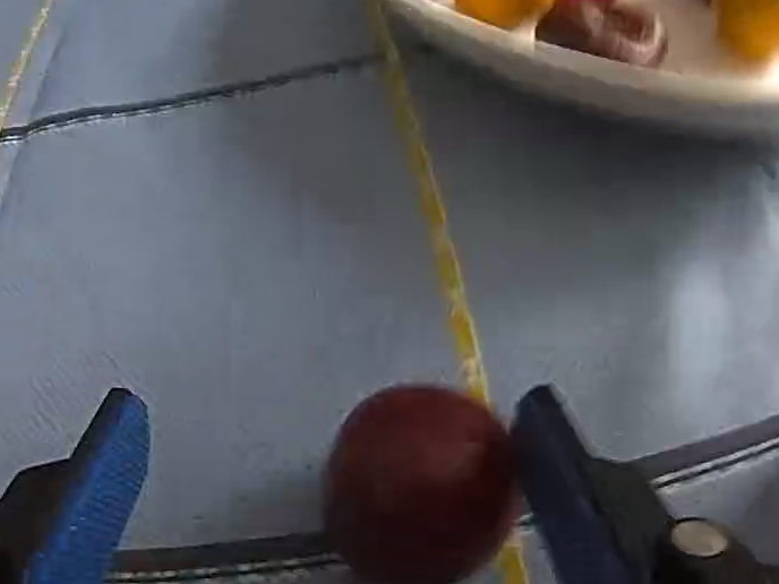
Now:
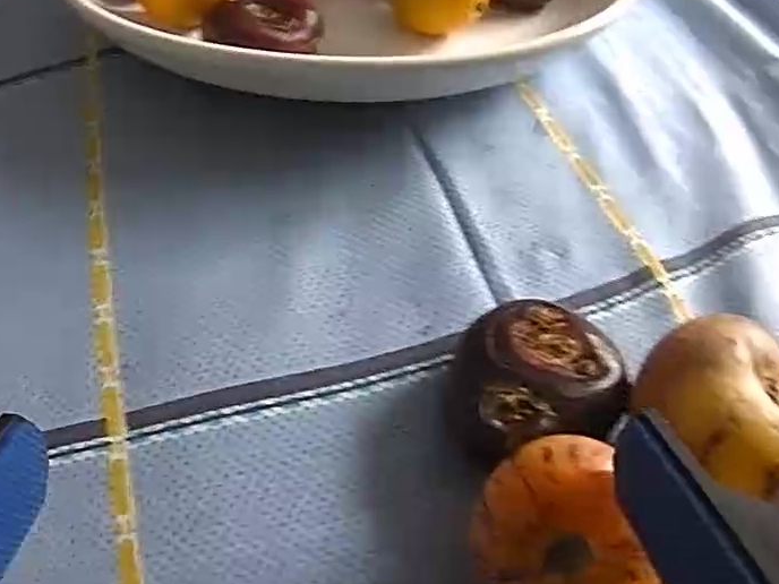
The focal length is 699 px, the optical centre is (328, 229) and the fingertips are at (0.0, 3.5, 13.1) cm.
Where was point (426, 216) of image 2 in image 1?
out of view
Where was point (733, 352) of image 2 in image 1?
out of view
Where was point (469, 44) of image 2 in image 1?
out of view
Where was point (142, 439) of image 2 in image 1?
[535, 522]
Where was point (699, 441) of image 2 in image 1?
out of view
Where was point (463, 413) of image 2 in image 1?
out of view
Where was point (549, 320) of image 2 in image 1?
out of view
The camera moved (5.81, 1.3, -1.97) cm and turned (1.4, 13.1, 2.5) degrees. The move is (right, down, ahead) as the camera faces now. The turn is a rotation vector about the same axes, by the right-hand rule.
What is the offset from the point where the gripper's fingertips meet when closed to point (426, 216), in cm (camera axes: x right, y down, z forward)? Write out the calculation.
In image 1: out of view, so can't triangulate
Depth by eye ~ 20.6 cm
Right of the camera = (x - centre x) * depth / focal length = (426 - 328) * 20.6 / 699 = 2.9 cm
Down from the camera = (y - centre y) * depth / focal length = (216 - 229) * 20.6 / 699 = -0.4 cm
Offset = (right, down, depth) - fingertips = (2.9, -0.4, 20.6) - (0.0, 3.5, 13.1) = (2.9, -3.9, 7.5) cm
Is that point where the fingertips would close? no
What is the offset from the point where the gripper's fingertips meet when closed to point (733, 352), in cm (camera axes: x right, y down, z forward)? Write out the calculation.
In image 1: out of view, so can't triangulate
Depth by eye ~ 12.7 cm
Right of the camera ~ 8.5 cm
Down from the camera ~ 2.6 cm
Offset = (right, down, depth) - fingertips = (8.5, 2.6, 12.7) - (0.0, 3.5, 13.1) = (8.5, -0.9, -0.4) cm
Is that point where the fingertips would close? no
